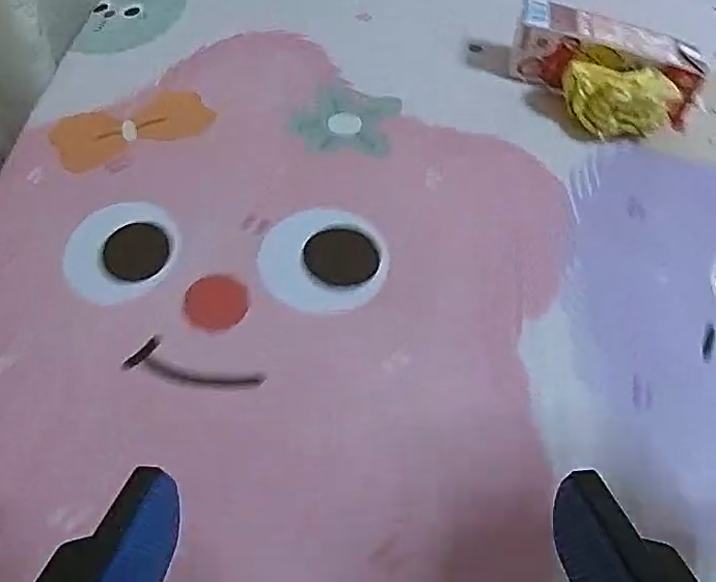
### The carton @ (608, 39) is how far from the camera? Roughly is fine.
40 centimetres

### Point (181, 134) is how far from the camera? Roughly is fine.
40 centimetres

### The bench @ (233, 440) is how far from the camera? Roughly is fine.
29 centimetres

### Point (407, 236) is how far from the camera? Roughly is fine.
36 centimetres

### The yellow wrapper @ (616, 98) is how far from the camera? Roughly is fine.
39 centimetres

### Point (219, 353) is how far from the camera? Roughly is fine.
31 centimetres

